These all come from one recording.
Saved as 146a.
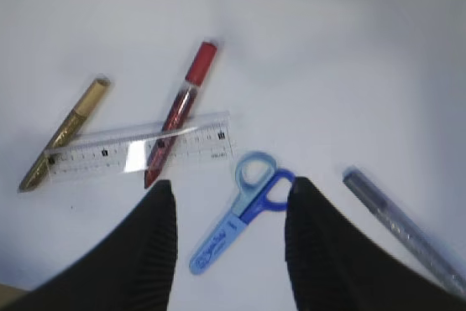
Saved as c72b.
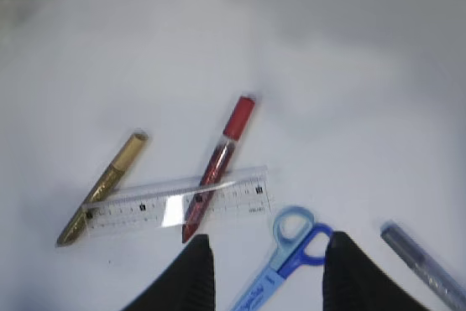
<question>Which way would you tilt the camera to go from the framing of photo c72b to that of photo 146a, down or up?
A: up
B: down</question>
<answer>B</answer>
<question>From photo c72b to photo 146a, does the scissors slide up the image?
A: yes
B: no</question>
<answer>A</answer>
